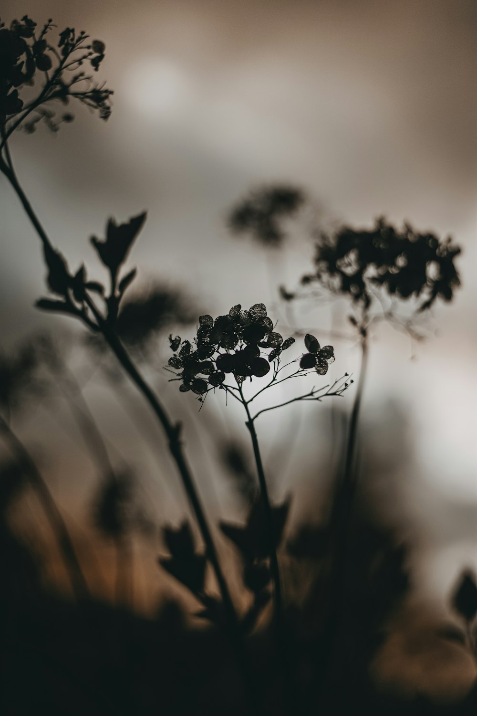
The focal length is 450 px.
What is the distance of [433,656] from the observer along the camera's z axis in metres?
0.91

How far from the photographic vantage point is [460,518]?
3.31ft

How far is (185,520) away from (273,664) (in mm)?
402

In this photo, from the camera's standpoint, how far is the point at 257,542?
0.50m

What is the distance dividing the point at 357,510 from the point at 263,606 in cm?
75

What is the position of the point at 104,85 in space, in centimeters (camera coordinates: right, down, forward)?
(-15, -30, 49)

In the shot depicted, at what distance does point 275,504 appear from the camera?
68 centimetres

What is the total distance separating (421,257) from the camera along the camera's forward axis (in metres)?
0.55

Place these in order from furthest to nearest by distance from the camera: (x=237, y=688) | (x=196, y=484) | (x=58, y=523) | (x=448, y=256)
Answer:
(x=237, y=688)
(x=196, y=484)
(x=58, y=523)
(x=448, y=256)

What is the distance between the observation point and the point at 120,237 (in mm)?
494

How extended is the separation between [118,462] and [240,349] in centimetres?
81

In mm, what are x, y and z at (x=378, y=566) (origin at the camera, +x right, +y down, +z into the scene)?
(236, 352, 759)

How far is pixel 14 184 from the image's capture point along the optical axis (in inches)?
15.9

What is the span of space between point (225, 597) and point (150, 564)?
0.67 metres

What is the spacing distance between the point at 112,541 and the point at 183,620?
0.29 m

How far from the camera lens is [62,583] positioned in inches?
39.3

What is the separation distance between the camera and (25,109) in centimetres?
45

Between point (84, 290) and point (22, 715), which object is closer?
point (84, 290)

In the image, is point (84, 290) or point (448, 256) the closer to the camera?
point (84, 290)

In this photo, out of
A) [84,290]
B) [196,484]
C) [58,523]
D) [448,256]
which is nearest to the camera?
[84,290]

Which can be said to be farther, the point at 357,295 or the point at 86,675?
the point at 86,675

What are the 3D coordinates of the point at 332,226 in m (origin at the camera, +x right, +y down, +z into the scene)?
(0.16, -0.22, 0.76)

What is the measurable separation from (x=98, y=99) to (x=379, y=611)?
80 cm
